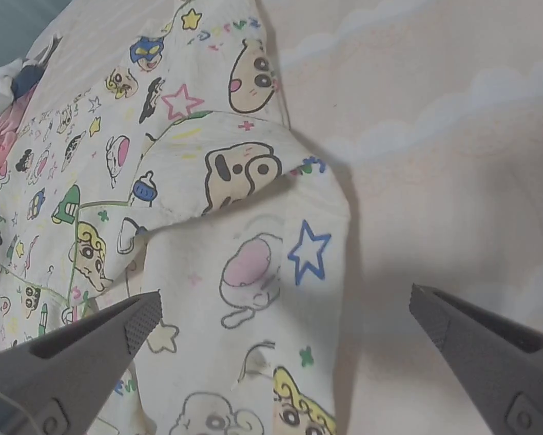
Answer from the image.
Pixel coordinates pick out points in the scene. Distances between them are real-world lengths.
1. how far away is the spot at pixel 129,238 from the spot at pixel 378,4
Close to 7.9in.
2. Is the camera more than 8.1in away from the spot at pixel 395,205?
nope
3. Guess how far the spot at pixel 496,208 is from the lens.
That's 3.1in.
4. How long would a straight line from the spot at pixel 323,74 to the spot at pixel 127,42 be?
approx 12.5in
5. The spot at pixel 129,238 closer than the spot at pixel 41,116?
yep
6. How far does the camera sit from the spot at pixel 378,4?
I'd estimate 4.6in.
